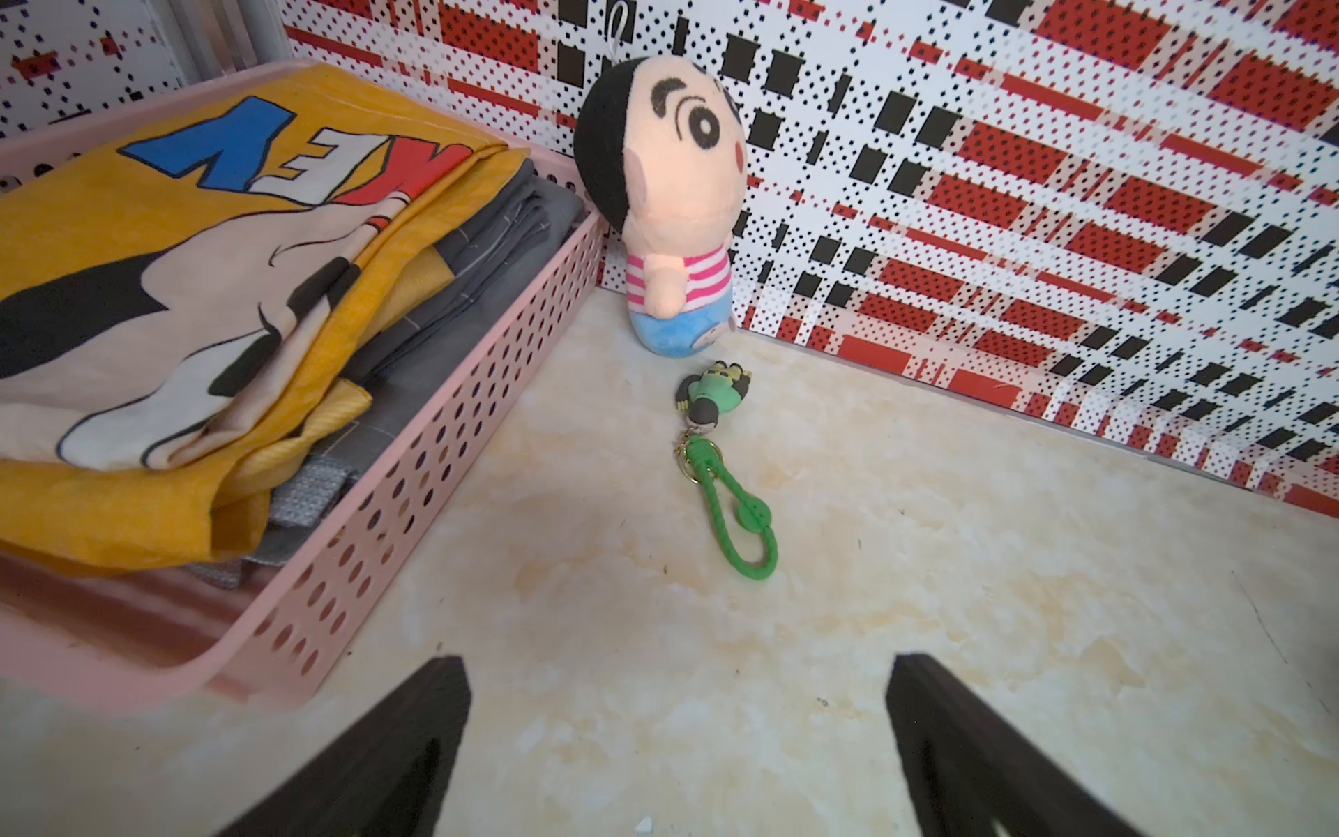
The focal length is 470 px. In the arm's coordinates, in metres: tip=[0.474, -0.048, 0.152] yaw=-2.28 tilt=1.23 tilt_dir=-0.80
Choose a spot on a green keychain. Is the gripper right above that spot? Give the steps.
Green keychain: at (708, 393)
Where the gripper would land: (597, 784)
Offset right in the picture: about 0.051 m
Offset up in the picture: about 0.202 m
Picture right, in the arm's axes = (cos(yaw), sin(yaw)) = (cos(-2.28), sin(-2.28)) = (-0.651, -0.759)
Picture up, in the arm's axes = (-sin(yaw), cos(yaw)) = (0.759, -0.651)
Move = offset right * picture right + offset up * picture up = 0.051 * (-0.651, -0.759) + 0.202 * (0.759, -0.651) = (0.120, -0.170) m
Target = tip + move = (0.474, -0.048) + (0.120, -0.170) = (0.594, -0.218) m
Length of the move = sqrt(0.120^2 + (-0.170)^2) = 0.208 m
Lined up (within 0.02 m)? 0.208 >= 0.02, so no
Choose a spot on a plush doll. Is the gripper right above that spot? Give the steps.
Plush doll: at (657, 144)
Where the gripper would land: (597, 784)
Offset right in the picture: about -0.012 m, ignoring height (the point only appears right of the landing spot because of the viewpoint)
Offset up in the picture: about 0.239 m
Picture right, in the arm's axes = (cos(yaw), sin(yaw)) = (cos(-2.28), sin(-2.28)) = (-0.651, -0.759)
Picture up, in the arm's axes = (-sin(yaw), cos(yaw)) = (0.759, -0.651)
Move = offset right * picture right + offset up * picture up = -0.012 * (-0.651, -0.759) + 0.239 * (0.759, -0.651) = (0.189, -0.146) m
Target = tip + move = (0.474, -0.048) + (0.189, -0.146) = (0.663, -0.194) m
Length of the move = sqrt(0.189^2 + (-0.146)^2) = 0.239 m
Lined up (within 0.02 m)? 0.239 >= 0.02, so no
